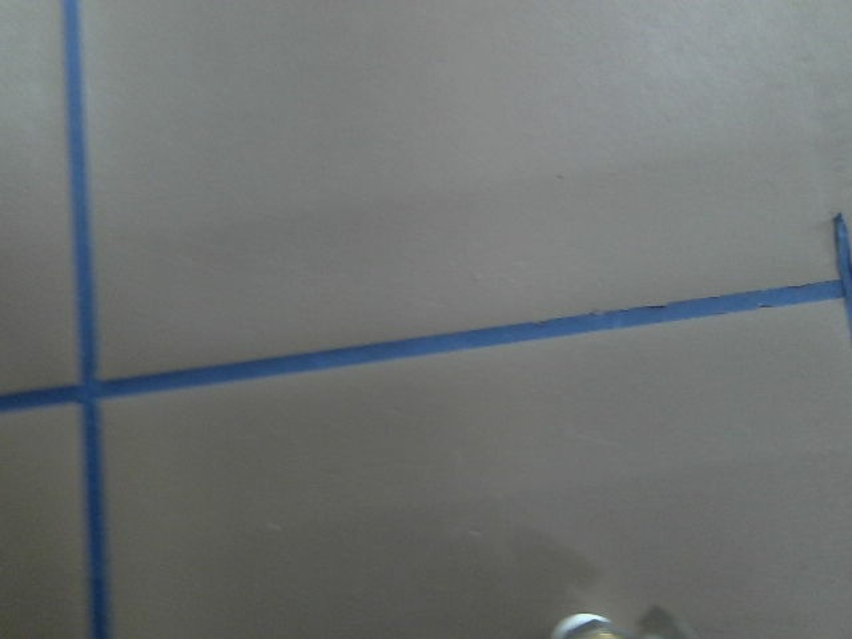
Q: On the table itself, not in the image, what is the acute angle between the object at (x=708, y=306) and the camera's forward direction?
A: 83°
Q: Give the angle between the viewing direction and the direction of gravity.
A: 8°
